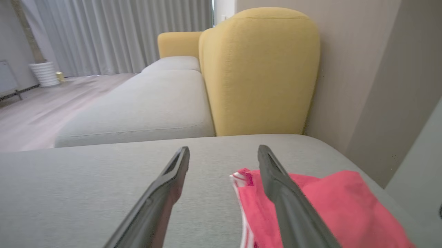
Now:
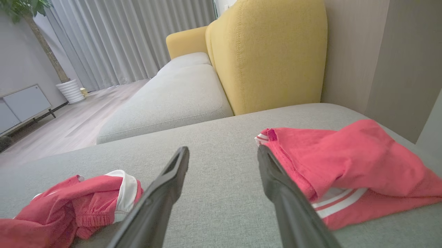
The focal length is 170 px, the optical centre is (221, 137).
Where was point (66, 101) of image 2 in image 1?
[37, 83]
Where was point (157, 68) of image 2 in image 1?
[144, 64]
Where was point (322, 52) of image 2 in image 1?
[311, 84]
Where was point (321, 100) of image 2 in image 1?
[303, 130]
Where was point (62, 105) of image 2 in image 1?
[32, 87]
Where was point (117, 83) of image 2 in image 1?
[99, 73]
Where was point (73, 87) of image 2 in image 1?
[49, 70]
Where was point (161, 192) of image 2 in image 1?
on the gripper
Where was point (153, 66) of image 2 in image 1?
[141, 61]
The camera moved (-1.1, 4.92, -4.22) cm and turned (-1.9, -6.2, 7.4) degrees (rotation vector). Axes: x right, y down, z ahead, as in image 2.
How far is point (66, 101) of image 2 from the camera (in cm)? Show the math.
Match in image 1: (37, 83)
Lens distortion: too large to triangulate
Depth ~ 297.0 cm
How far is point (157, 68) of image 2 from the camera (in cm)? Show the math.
Match in image 1: (144, 64)
Lens distortion: small
Corrected for the turn = (144, 64) rotated by (1.9, 6.2, -7.4) degrees = (156, 70)
Shift in y = 70 - 68 = 2 px, too small to triangulate
Depth ~ 356.1 cm
